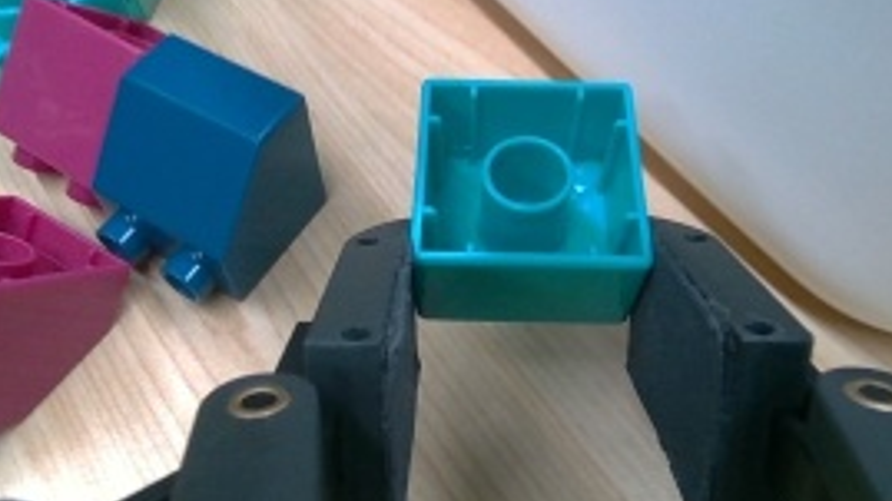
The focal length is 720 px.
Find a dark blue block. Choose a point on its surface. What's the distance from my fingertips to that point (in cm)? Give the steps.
Where the fingertips would meet: at (523, 267), depth: about 11.2 cm
Dark blue block: at (207, 170), depth: about 12.3 cm
Ahead = object depth - fingertip depth = 12.3 - 11.2 = 1.1 cm
Right of the fingertips: about -5.3 cm
Down from the fingertips: about -1.6 cm
Distance = sqrt(ahead^2 + right^2 + down^2) = sqrt(1.1^2 + (-5.3)^2 + (-1.6)^2) = 5.6 cm
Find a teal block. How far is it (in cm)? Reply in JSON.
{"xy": [528, 223], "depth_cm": 9.4}
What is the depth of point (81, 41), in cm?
13.4
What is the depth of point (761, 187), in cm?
12.7
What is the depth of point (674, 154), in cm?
14.3
